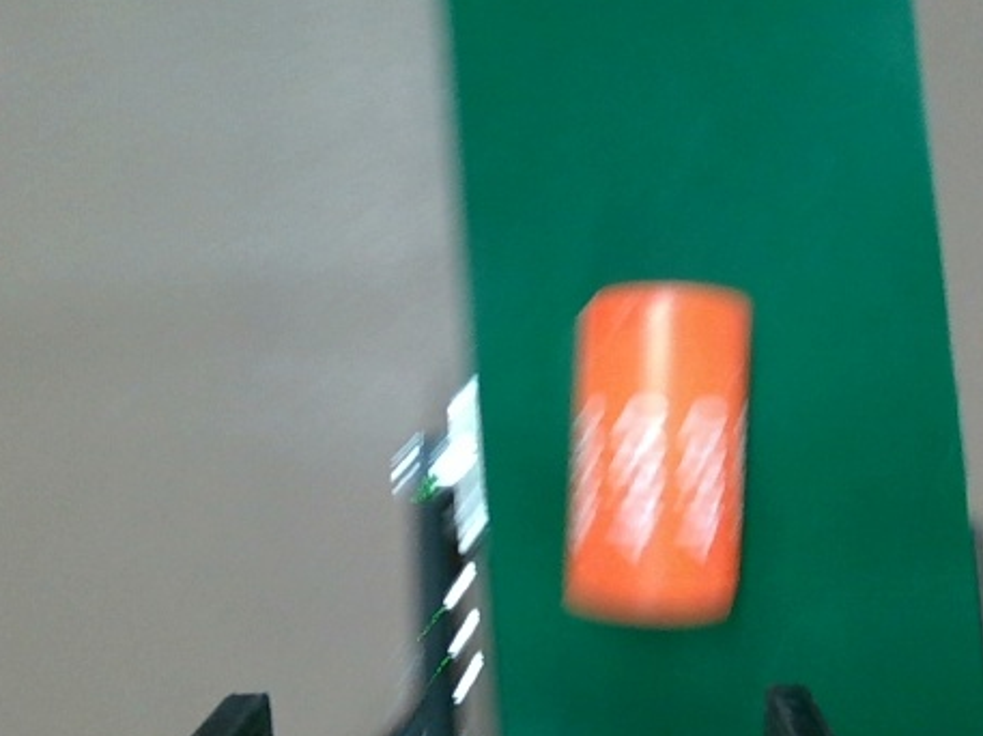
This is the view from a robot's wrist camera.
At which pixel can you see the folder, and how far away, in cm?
I can't see the folder here.

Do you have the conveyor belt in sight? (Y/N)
Y.

